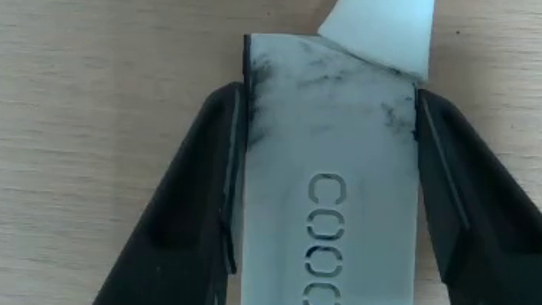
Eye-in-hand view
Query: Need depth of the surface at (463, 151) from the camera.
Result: 0.102 m.
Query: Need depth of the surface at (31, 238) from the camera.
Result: 0.143 m.
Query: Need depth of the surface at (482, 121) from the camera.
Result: 0.140 m.
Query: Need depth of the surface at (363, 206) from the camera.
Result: 0.120 m.
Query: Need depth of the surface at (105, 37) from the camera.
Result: 0.144 m.
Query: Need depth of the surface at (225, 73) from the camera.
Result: 0.142 m.
